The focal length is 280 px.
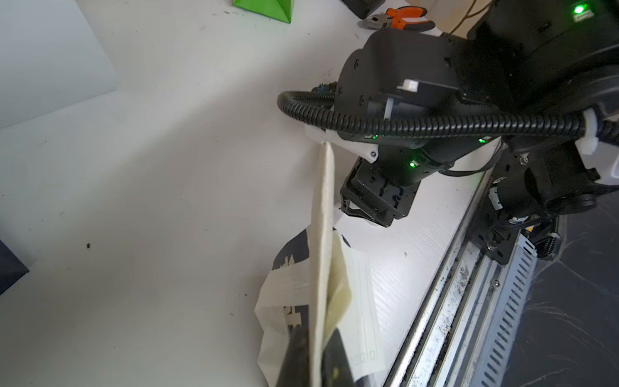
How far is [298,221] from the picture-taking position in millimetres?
361

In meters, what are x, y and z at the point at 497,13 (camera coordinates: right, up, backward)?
(0.112, 0.101, -0.160)

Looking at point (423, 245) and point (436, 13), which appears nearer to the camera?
point (423, 245)

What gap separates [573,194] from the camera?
32.9 centimetres

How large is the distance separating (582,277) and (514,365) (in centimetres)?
19.7

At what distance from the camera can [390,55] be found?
162 millimetres

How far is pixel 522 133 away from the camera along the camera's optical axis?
0.487 ft

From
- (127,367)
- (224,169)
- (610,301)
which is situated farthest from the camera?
(610,301)

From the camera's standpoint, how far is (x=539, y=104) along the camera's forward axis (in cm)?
14.8

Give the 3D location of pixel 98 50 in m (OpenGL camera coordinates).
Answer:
(-0.240, 0.154, -0.319)

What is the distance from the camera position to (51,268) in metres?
0.288

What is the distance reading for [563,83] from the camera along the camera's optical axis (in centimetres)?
13.8

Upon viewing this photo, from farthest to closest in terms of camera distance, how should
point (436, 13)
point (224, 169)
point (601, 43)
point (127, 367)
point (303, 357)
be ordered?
point (436, 13), point (224, 169), point (127, 367), point (601, 43), point (303, 357)

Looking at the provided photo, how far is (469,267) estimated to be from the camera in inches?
15.48

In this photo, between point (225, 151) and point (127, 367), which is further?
point (225, 151)

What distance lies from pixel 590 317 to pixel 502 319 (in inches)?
6.29

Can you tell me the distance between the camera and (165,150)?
0.350 meters

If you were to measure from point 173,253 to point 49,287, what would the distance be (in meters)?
0.112

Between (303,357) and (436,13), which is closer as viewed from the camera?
(303,357)

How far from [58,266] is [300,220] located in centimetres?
25.4

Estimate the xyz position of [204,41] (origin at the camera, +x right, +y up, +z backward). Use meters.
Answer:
(-0.156, 0.213, -0.413)

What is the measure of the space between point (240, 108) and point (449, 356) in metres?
0.406

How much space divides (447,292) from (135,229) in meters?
0.392
